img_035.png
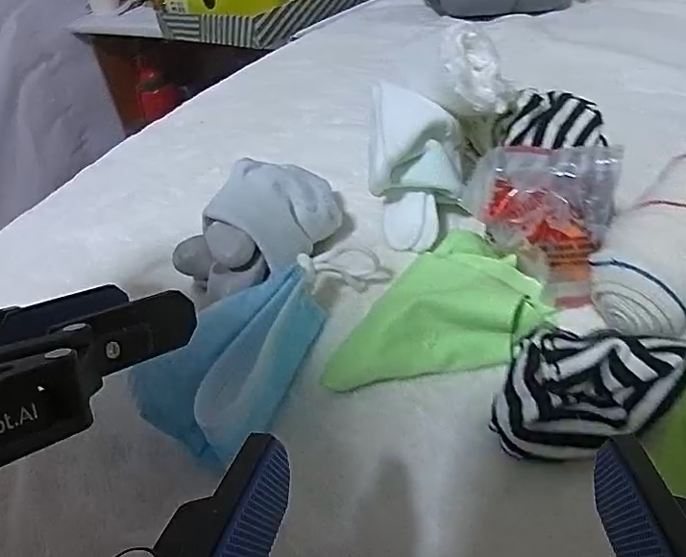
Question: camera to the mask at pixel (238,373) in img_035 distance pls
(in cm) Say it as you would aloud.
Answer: Twenty-one centimetres

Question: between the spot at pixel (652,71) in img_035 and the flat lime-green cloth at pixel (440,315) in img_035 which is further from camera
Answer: The spot at pixel (652,71) in img_035

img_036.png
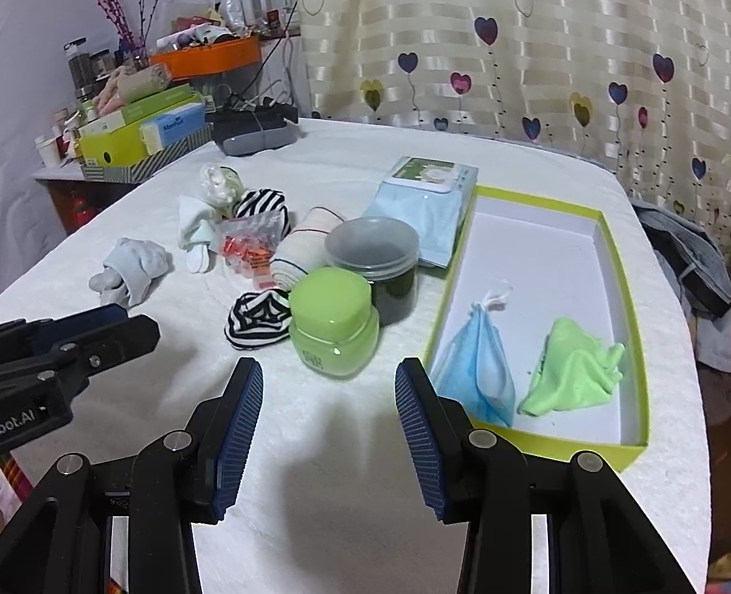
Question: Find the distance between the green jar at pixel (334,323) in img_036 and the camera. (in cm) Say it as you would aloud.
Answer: Twenty-two centimetres

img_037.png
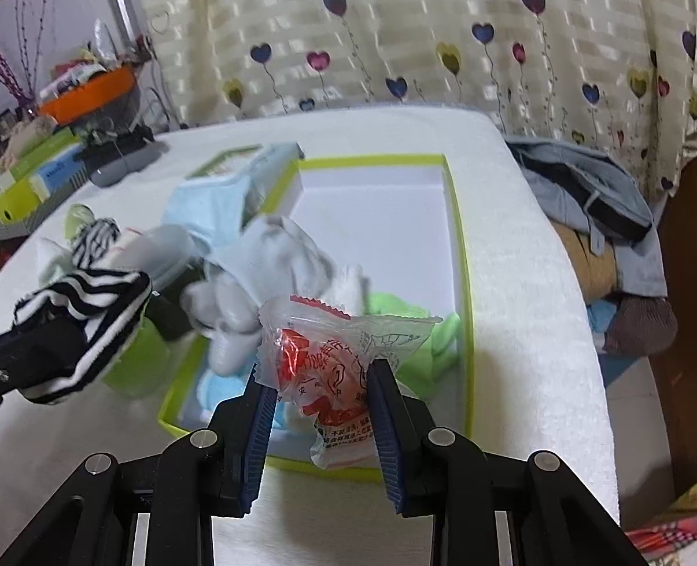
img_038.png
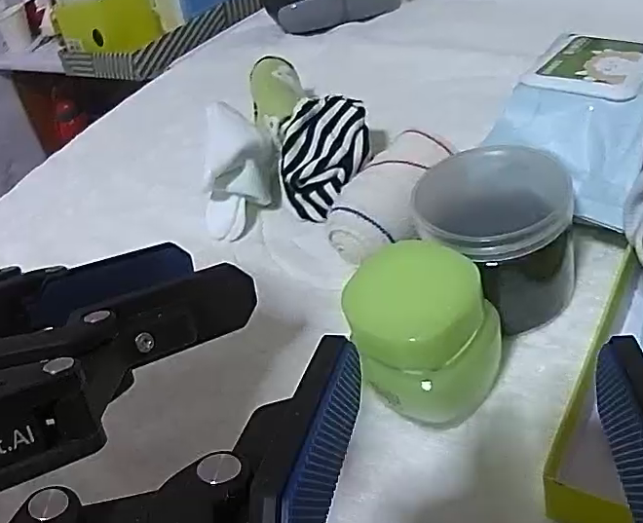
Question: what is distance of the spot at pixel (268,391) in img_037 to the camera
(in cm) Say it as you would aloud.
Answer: Ten centimetres

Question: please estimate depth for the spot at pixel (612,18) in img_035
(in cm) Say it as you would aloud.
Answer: Forty-six centimetres

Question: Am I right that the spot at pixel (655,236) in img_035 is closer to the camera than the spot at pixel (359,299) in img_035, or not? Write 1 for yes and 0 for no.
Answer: 1

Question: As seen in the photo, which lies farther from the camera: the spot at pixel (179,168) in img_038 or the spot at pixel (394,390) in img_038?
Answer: The spot at pixel (179,168) in img_038

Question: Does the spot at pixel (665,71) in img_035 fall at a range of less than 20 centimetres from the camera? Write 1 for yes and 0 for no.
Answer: 0

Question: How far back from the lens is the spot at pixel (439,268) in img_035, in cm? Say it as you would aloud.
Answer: Twenty-four centimetres

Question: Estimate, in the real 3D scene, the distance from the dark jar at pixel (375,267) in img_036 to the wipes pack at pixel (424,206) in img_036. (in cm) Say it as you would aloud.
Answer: Nine centimetres

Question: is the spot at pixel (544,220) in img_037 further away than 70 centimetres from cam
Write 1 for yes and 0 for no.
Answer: 0

